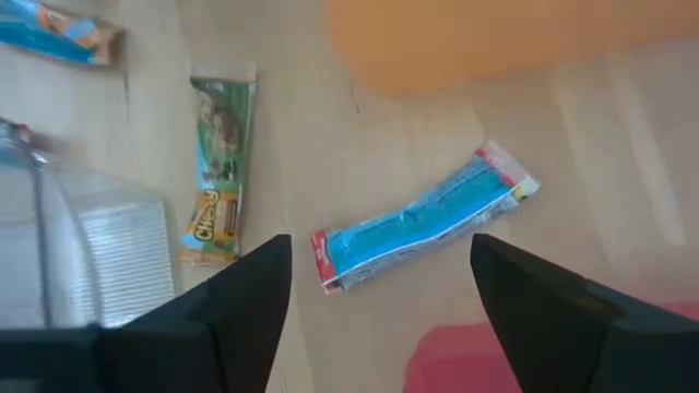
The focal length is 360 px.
<question>Would a rightward sideways sweep of the gripper, in the camera's view, be the direction that could clip the green-wrapped bar located at <220, 167>?</question>
<answer>no</answer>
<question>Suppose the green-wrapped bar located at <220, 167> gets bumped rightward in the photo. Does that move it toward the centre?</question>
<answer>yes</answer>
